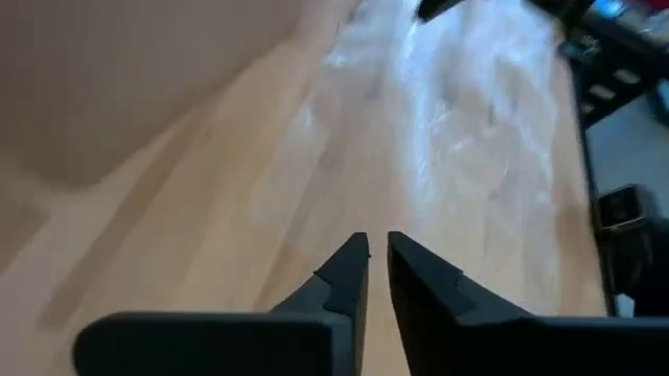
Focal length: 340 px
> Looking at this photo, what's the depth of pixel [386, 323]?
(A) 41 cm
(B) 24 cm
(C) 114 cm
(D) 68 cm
(B)
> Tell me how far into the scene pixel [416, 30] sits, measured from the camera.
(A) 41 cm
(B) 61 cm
(A)
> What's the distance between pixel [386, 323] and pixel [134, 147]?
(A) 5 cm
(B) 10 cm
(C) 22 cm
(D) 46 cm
(C)
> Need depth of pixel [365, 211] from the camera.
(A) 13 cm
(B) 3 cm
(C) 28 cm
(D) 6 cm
(C)
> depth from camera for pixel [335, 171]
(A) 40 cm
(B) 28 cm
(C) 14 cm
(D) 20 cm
(B)
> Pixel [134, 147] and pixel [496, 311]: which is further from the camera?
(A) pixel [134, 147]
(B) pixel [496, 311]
(A)
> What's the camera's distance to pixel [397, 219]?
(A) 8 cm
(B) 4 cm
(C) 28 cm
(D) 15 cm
(C)
